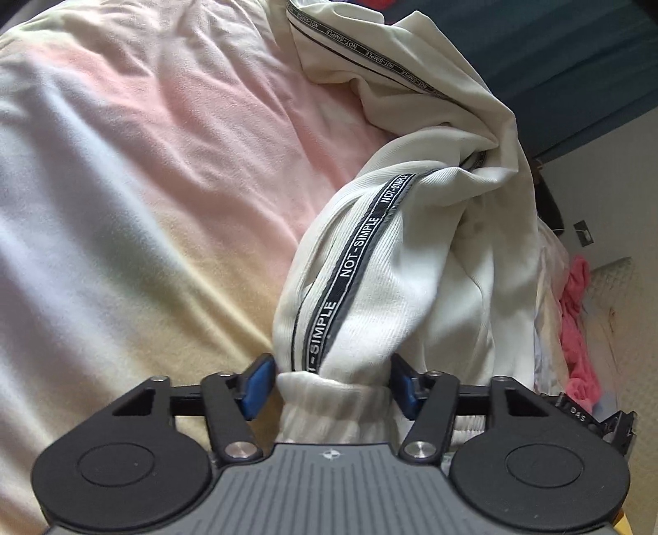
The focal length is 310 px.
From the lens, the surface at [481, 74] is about 50.1 inches away.
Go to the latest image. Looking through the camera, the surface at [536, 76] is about 46.3 inches away.
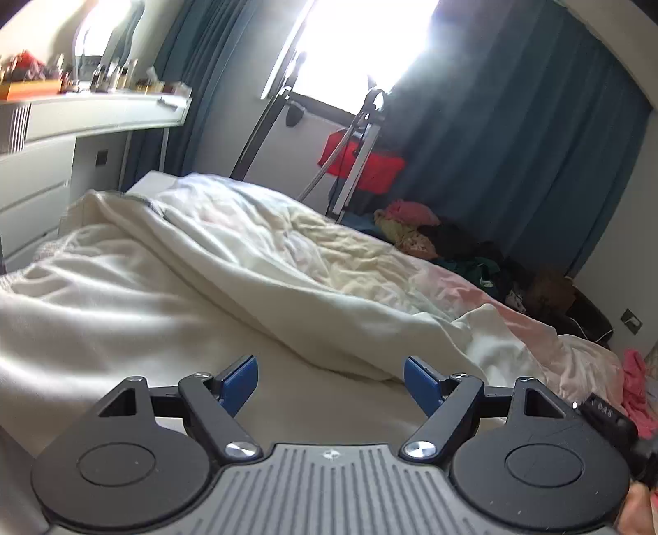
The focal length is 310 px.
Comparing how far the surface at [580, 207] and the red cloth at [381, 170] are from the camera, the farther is the surface at [580, 207].
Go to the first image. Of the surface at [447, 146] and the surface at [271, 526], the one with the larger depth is the surface at [447, 146].
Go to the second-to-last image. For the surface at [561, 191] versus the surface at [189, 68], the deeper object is the surface at [561, 191].
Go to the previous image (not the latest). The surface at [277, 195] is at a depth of 8.2 inches.
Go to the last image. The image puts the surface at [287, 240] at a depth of 21.9 inches.
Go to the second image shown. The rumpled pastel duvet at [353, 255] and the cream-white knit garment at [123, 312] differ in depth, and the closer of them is the cream-white knit garment.
